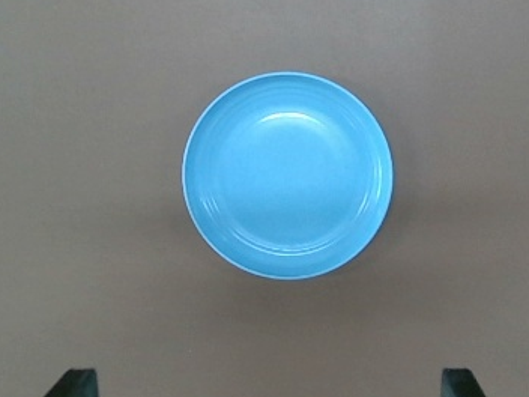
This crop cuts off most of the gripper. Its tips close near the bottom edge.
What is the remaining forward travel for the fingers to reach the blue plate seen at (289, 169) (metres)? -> 0.402 metres or so.
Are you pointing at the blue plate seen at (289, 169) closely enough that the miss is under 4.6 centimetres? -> yes
